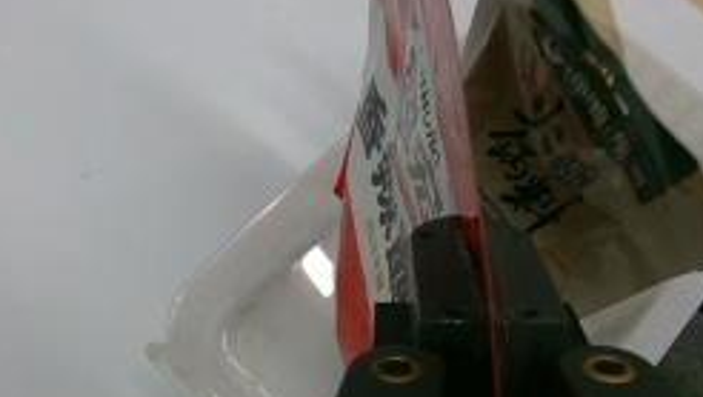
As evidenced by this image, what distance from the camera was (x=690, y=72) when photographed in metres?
0.374

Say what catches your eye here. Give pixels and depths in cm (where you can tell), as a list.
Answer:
- red sauce packet [407, 129]
- clear plastic container [250, 315]
- brown spouted pouch [578, 129]: 21.7 cm

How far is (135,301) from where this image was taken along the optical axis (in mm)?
310

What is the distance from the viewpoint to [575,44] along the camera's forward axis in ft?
0.613

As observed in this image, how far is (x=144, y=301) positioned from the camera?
1.019 ft

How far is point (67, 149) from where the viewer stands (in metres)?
0.339

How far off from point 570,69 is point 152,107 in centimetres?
23.2

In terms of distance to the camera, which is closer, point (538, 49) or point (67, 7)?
point (538, 49)

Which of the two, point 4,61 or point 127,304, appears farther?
point 4,61

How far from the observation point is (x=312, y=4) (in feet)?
1.244

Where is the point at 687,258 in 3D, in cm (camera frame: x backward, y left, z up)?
(-18.7, -10.7, -1.9)

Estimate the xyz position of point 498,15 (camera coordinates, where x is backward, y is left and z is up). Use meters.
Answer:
(-0.225, -0.054, 0.066)

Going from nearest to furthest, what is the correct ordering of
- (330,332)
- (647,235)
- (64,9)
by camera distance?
(647,235), (330,332), (64,9)

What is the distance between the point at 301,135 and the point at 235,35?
7.4 centimetres

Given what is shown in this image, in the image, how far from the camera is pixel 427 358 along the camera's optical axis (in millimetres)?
78

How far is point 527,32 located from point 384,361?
166mm

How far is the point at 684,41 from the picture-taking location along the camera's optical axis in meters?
0.383

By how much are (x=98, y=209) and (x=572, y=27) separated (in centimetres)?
24.8
